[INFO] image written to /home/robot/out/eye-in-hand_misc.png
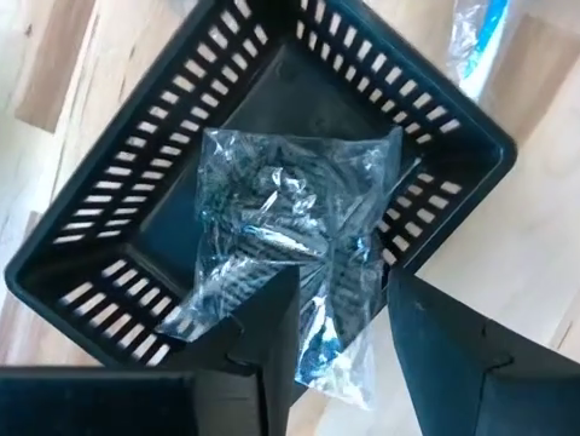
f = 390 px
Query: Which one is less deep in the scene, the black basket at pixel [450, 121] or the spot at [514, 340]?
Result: The spot at [514, 340].
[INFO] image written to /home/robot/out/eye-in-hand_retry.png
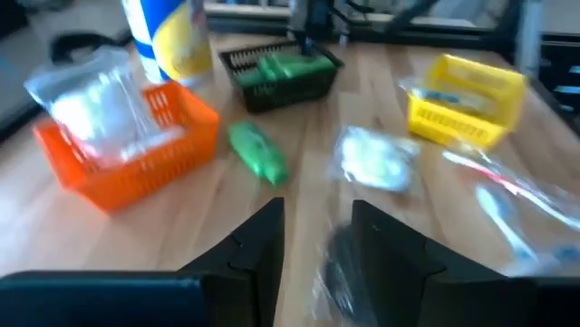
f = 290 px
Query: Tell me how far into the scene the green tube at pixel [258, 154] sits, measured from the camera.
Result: Approximately 315 mm.
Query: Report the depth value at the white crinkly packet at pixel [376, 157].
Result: Approximately 317 mm.
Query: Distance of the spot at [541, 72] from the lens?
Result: Approximately 588 mm.
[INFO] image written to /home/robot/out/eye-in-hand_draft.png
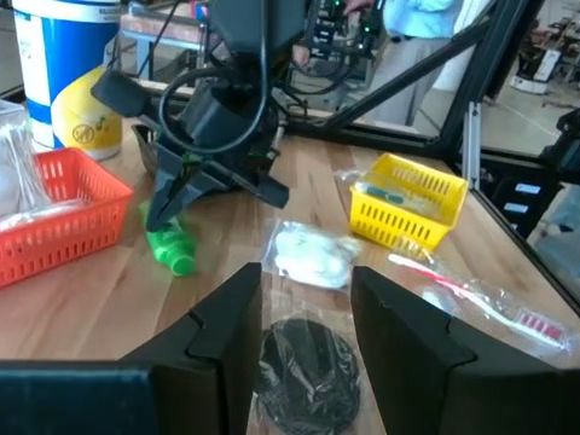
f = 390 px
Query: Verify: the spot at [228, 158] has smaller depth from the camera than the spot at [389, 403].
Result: No.
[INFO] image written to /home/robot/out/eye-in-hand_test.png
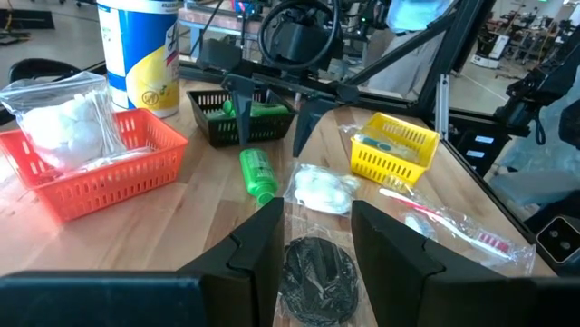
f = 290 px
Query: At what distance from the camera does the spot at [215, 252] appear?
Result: Approximately 67 mm.
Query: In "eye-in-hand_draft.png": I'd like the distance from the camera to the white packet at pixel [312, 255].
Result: Approximately 371 mm.
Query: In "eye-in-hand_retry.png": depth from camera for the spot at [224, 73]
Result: Approximately 491 mm.
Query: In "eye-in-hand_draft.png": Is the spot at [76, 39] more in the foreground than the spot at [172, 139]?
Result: No.
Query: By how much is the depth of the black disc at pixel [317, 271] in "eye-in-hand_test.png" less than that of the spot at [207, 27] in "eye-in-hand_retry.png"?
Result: 154 mm.
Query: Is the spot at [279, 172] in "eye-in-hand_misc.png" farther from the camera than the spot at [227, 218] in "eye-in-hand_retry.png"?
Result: No.
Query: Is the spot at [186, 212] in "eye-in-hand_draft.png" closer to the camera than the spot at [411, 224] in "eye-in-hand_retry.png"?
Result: No.
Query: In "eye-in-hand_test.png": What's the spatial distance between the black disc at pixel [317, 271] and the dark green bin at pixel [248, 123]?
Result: Approximately 175 mm.
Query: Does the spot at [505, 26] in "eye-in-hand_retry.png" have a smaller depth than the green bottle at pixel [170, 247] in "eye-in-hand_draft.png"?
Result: No.
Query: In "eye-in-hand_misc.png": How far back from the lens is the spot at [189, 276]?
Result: Approximately 189 mm.
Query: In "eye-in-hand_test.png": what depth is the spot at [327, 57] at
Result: Approximately 287 mm.
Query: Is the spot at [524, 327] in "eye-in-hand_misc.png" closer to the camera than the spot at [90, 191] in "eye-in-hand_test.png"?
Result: Yes.
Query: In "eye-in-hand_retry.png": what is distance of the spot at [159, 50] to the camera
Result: Approximately 407 mm.
